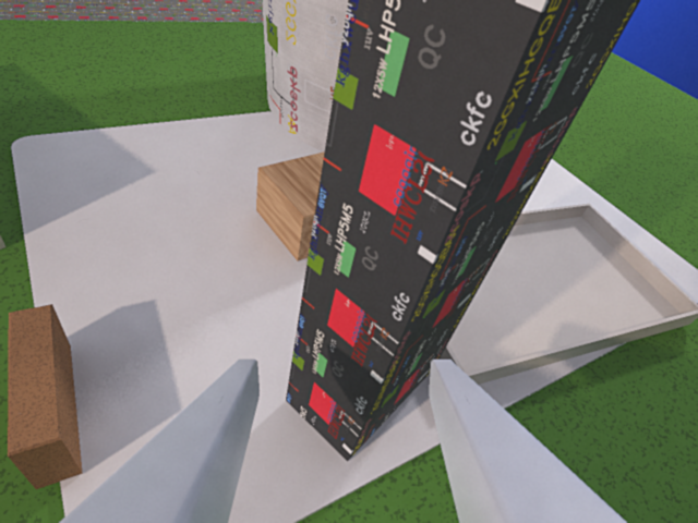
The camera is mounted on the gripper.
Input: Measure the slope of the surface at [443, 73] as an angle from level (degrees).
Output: 90°
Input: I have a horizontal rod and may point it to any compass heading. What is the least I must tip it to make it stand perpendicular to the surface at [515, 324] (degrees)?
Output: 90°
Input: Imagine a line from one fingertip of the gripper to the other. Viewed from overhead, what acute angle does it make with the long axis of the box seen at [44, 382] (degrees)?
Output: 65°
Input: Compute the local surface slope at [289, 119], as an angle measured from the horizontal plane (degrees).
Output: 84°
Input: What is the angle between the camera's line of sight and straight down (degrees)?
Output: 46°
